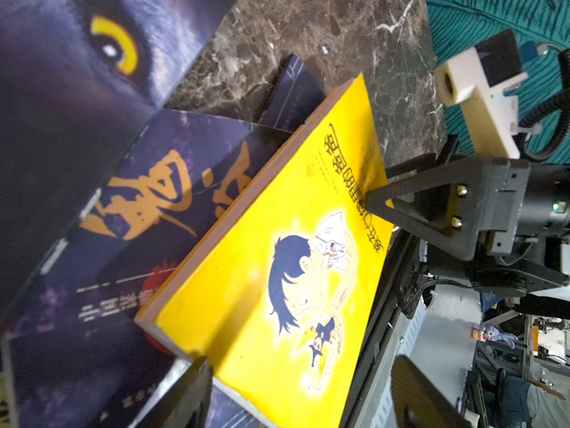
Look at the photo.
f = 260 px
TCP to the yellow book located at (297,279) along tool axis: 52 millimeters
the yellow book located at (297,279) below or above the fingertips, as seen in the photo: above
